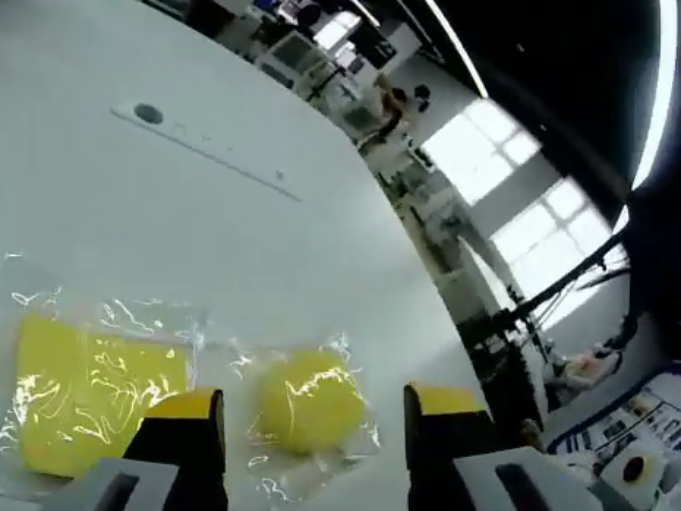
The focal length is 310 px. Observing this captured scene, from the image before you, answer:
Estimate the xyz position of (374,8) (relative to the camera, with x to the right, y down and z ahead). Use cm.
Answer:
(89.7, -554.2, 533.0)

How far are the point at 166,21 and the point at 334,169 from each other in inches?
23.23

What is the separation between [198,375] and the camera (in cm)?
17.8

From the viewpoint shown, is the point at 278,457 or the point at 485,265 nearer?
the point at 278,457

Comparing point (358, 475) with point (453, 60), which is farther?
point (453, 60)

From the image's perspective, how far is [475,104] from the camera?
5.038 meters

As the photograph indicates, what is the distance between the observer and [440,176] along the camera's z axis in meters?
4.536

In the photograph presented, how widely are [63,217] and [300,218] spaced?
12.06 inches

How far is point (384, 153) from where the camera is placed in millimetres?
4108

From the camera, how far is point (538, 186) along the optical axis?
4.182 metres

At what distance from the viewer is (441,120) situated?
212.30 inches

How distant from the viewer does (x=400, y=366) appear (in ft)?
1.289

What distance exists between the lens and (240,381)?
203 millimetres

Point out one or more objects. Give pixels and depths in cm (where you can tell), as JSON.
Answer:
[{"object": "round block", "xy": [309, 400], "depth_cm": 19.2}, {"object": "square block", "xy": [92, 388], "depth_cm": 9.2}, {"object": "white table", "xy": [16, 188]}, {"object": "round grommet", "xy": [148, 113], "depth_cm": 28.7}]

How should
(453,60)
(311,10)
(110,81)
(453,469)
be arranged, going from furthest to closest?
(453,60) → (311,10) → (110,81) → (453,469)

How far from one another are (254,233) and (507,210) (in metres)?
5.020

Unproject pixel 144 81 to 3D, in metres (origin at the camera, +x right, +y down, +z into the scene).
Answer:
(-0.266, -0.241, 0.314)

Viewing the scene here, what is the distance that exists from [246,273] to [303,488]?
0.634ft
